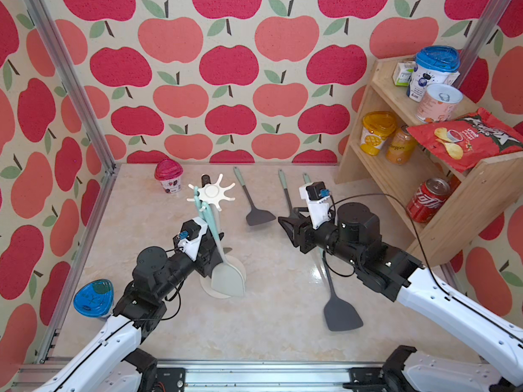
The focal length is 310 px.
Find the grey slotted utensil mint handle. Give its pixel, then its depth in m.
(339, 315), 0.883 m
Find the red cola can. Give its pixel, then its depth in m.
(425, 202), 0.739 m
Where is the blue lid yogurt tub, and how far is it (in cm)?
(433, 65), 70.6 cm
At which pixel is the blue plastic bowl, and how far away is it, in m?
(94, 298), 0.792 m
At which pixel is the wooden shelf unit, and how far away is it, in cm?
(434, 206), 73.5 cm
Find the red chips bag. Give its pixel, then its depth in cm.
(459, 144), 63.3 cm
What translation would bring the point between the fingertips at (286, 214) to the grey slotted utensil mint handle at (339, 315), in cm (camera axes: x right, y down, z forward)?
17.1, 29.7, 14.8
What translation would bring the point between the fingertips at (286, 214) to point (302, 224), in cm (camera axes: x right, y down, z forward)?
2.0, 1.5, -8.6
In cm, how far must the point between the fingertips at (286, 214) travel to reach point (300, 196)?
10.3
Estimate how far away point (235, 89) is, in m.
1.033
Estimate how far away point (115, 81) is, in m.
1.002
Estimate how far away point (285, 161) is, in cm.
127.8
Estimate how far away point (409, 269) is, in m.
0.523
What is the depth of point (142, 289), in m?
0.606
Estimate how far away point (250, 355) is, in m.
0.802
